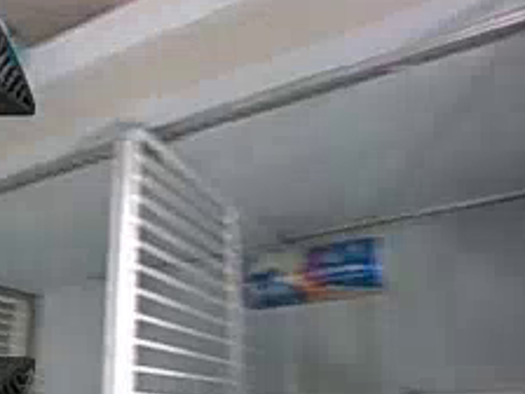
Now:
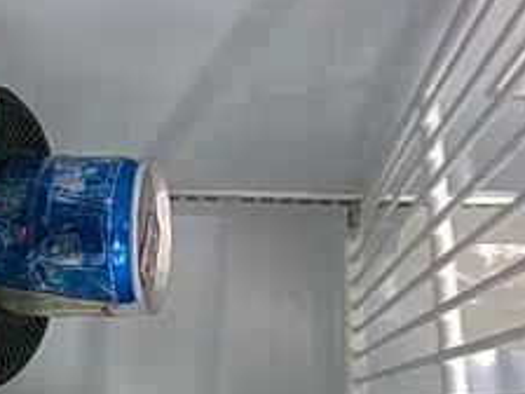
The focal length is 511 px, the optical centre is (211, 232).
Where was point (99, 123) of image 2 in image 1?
[351, 189]
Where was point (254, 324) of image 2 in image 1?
[478, 294]
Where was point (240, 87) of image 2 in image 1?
[437, 153]
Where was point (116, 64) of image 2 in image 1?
[363, 161]
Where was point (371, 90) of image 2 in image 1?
[522, 133]
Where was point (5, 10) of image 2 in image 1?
[309, 154]
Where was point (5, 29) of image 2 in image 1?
[307, 161]
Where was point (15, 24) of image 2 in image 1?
[312, 158]
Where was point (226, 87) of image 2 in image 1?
[428, 155]
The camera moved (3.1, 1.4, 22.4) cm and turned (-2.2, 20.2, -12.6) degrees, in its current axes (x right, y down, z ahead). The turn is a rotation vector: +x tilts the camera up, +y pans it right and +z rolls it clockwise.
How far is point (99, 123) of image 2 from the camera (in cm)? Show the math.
In image 1: (351, 189)
Lens distortion: small
Without the rotation = (351, 189) rotated by (2.2, -20.2, 12.6) degrees = (177, 182)
Parallax in x = 177 - 99 = 78 px
Pixels from centre = 177 - 211 = -34 px
Depth = (focal length * move right - pixels from centre * move ahead) / parallax = (511 * 3.1 - (-34) * 22.4) / 78 = (1584.1 - (-761.6)) / 78 = 2345.7 / 78 = 30.1 cm
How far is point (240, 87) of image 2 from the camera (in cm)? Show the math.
In image 1: (437, 153)
Lens distortion: small
Without the rotation = (437, 153) rotated by (2.2, -20.2, 12.6) degrees = (258, 169)
Parallax in y = 169 - 87 = 82 px
Pixels from centre = 169 - 232 = -63 px
Depth = (focal length * move down - pixels from centre * move ahead) / parallax = (511 * 1.4 - (-63) * 22.4) / 82 = (715.4 - (-1411.2)) / 82 = 2126.6 / 82 = 25.9 cm
